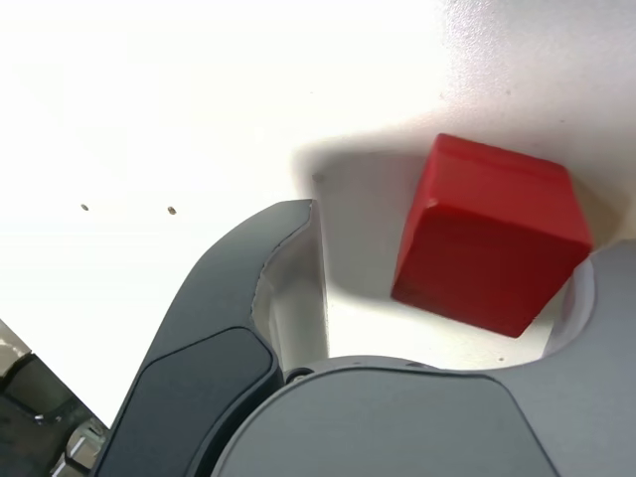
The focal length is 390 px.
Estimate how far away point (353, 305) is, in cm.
18.8
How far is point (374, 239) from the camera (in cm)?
15.8
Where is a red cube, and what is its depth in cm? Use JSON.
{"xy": [495, 238], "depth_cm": 9.3}
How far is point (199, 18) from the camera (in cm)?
12.3
